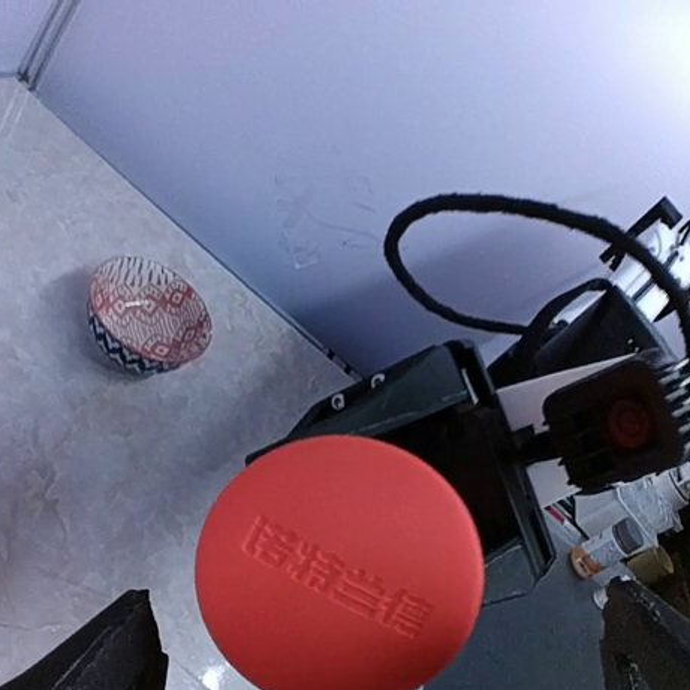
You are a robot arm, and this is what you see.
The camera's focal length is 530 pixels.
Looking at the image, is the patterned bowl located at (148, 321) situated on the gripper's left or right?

left

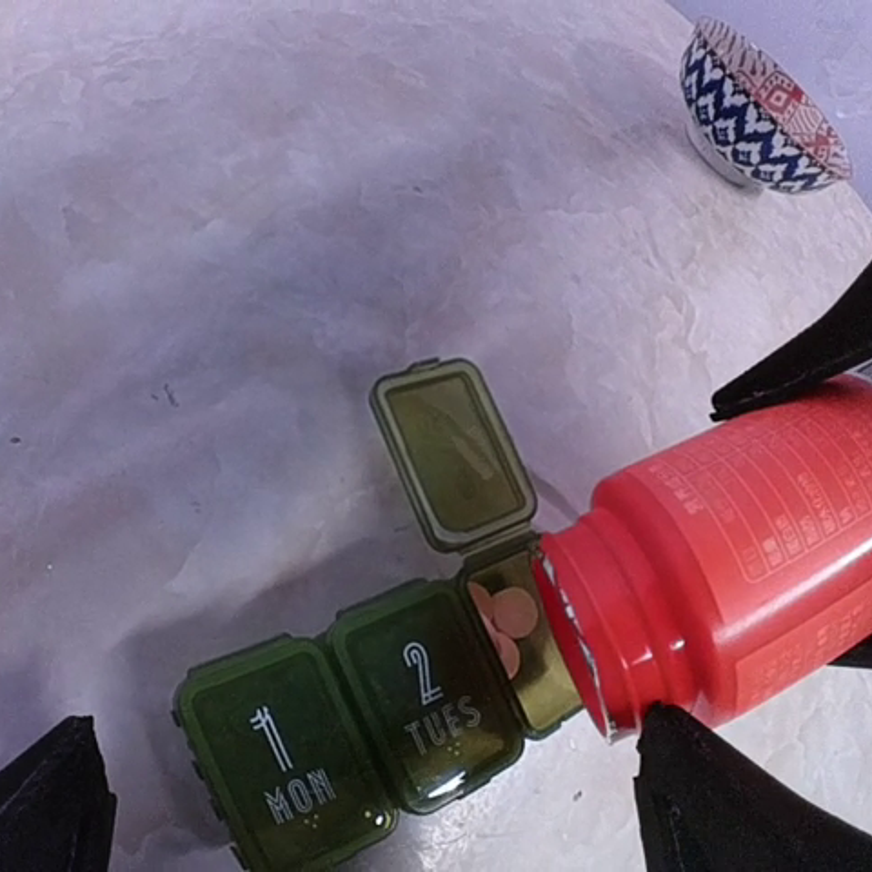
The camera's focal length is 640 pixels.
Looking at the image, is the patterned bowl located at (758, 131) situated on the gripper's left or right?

right

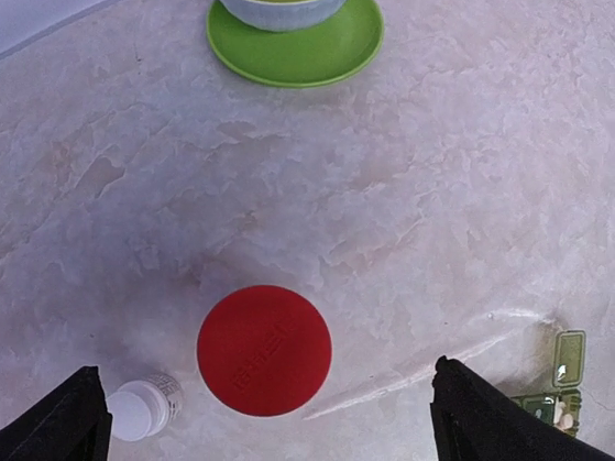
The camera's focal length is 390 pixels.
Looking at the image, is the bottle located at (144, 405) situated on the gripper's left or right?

left

